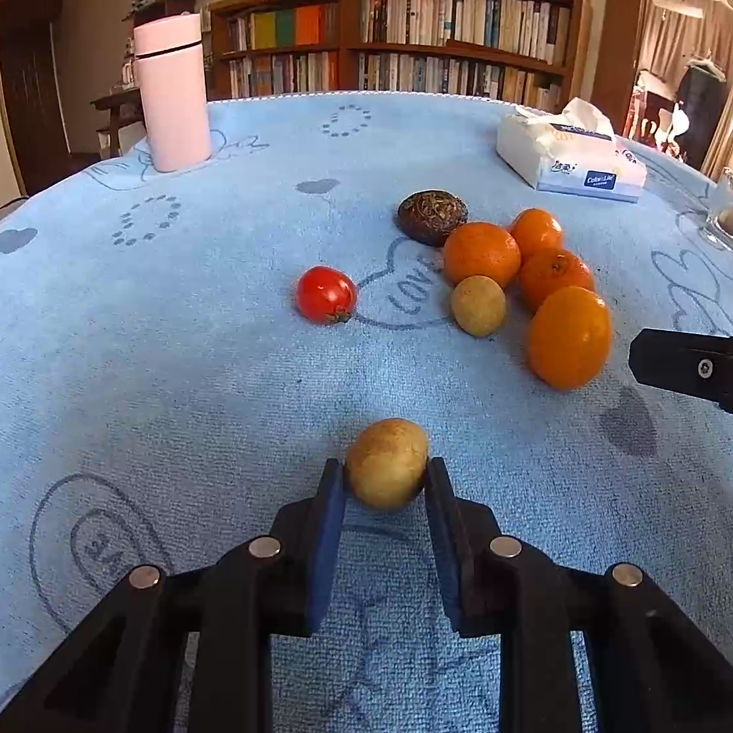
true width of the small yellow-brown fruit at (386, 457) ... 23 millimetres
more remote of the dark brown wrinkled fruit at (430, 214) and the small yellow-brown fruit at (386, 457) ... The dark brown wrinkled fruit
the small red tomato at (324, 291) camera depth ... 169 millimetres
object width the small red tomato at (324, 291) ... 27 millimetres
